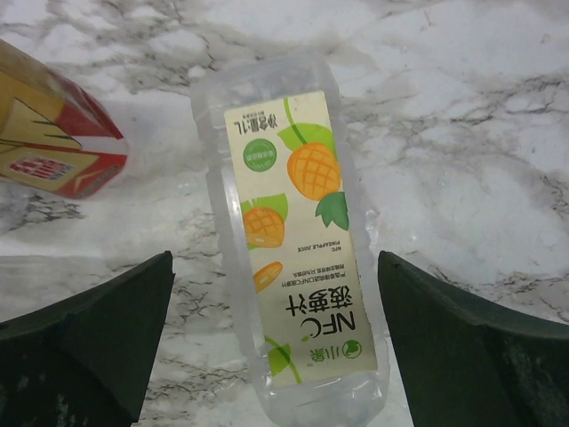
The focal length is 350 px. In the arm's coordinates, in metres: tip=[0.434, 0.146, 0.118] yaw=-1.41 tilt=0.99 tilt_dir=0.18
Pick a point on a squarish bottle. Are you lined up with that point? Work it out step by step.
Squarish bottle: at (285, 197)
Going straight down, the gripper lands at: (275, 261)
Error right in the image ≈ 0.005 m
Error up in the image ≈ 0.030 m
Image right, in the arm's axes = (cos(yaw), sin(yaw)) = (cos(-1.41), sin(-1.41)) = (0.160, -0.987)
Image up, in the arm's axes = (-sin(yaw), cos(yaw)) = (0.987, 0.160)
Move = error right · image right + error up · image up = 0.005 · (0.160, -0.987) + 0.030 · (0.987, 0.160) = (0.030, 0.000) m
Target = tip + move = (0.434, 0.146) + (0.030, 0.000) = (0.464, 0.146) m
Length of the move = √(0.030² + 0.000²) = 0.030 m
Lined up (within 0.02 m)? 0.030 ≥ 0.02, so no
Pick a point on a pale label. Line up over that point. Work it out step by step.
Pale label: at (316, 331)
Going straight down, the gripper lands at: (275, 261)
Error right in the image ≈ 0.018 m
Error up in the image ≈ -0.033 m
Image right, in the arm's axes = (cos(yaw), sin(yaw)) = (cos(-1.41), sin(-1.41)) = (0.160, -0.987)
Image up, in the arm's axes = (-sin(yaw), cos(yaw)) = (0.987, 0.160)
Move = error right · image right + error up · image up = 0.018 · (0.160, -0.987) + (-0.033) · (0.987, 0.160) = (-0.030, -0.023) m
Target = tip + move = (0.434, 0.146) + (-0.030, -0.023) = (0.404, 0.123) m
Length of the move = √((-0.030)² + (-0.023)²) = 0.038 m
Lined up before the move (within 0.02 m)? 0.038 ≥ 0.02, so no
